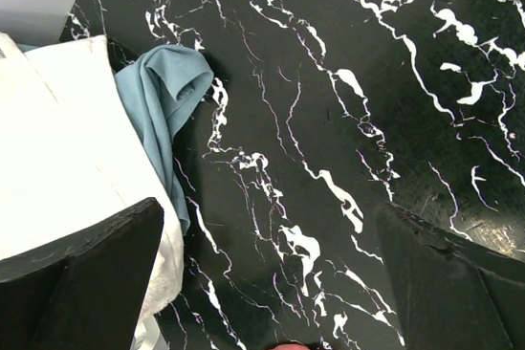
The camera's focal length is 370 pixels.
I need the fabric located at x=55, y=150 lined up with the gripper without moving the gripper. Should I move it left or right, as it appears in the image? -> right
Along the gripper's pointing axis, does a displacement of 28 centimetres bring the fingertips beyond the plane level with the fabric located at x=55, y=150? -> yes
